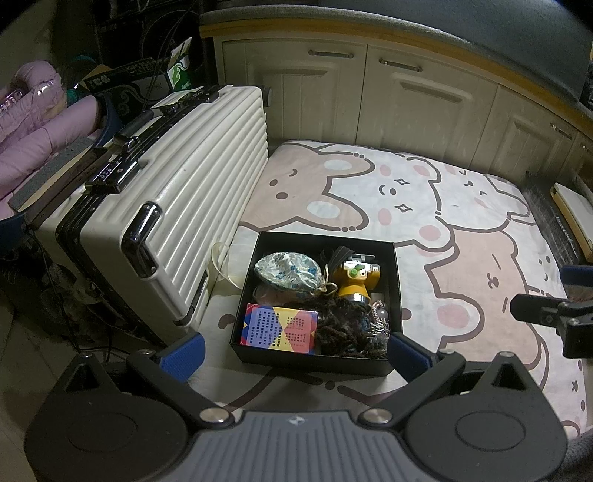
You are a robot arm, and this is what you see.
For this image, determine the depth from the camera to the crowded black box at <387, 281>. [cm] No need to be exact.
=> 39
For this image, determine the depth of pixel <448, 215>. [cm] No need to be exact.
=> 52
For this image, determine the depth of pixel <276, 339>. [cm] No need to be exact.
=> 32
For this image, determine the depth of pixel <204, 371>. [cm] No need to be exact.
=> 34
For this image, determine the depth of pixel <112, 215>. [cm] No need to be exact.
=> 25
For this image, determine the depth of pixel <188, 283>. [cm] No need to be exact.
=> 35
